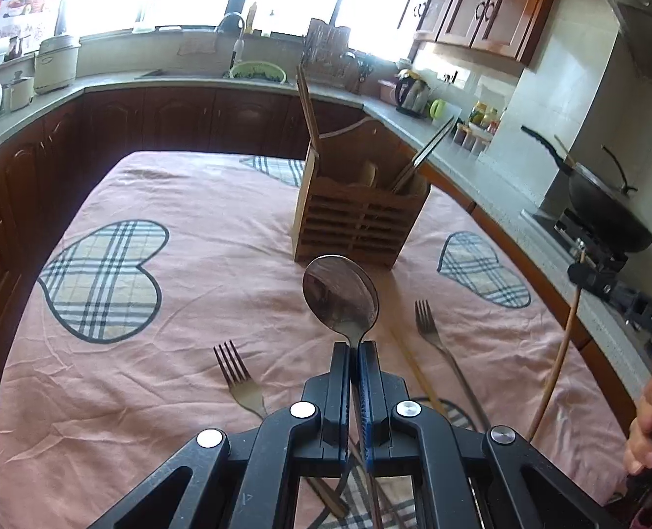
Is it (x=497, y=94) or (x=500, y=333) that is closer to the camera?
(x=500, y=333)

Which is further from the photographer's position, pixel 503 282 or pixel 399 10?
pixel 399 10

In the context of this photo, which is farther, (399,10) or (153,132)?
(399,10)

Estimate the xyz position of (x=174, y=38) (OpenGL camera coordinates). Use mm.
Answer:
(-858, 1230, -1245)

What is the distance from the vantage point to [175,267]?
349mm

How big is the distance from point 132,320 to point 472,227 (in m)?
0.637

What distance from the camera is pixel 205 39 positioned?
1307 millimetres

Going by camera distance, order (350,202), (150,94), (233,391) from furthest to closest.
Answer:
(150,94), (350,202), (233,391)

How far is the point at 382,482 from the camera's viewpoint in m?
0.205

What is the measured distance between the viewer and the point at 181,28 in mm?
1280

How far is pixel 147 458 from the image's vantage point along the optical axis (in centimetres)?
17.7

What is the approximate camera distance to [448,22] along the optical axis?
113.4 cm

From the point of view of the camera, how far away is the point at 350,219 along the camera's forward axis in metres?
0.376

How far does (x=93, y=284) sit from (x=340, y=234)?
1.027 ft

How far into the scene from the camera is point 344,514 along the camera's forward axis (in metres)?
0.182

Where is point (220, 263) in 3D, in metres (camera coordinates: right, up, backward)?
(-0.131, 0.002, -0.375)

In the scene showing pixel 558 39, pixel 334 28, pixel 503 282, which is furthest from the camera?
pixel 334 28

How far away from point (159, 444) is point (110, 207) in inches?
14.83

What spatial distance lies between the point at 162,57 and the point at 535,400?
2.016 meters

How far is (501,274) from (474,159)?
2.460ft

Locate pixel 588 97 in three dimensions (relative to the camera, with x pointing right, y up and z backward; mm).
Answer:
(797, 515, -603)

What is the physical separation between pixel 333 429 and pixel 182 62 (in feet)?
6.218

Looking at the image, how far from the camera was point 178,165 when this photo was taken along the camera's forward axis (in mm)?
552
